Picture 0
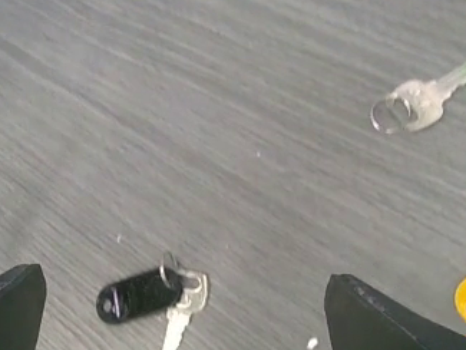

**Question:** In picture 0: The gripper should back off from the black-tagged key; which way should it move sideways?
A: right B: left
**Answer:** A

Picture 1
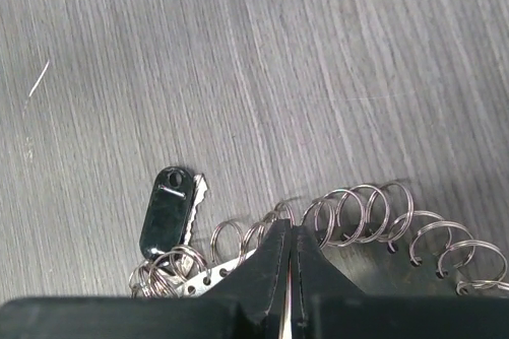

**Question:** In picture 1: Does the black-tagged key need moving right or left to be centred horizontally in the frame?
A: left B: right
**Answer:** B

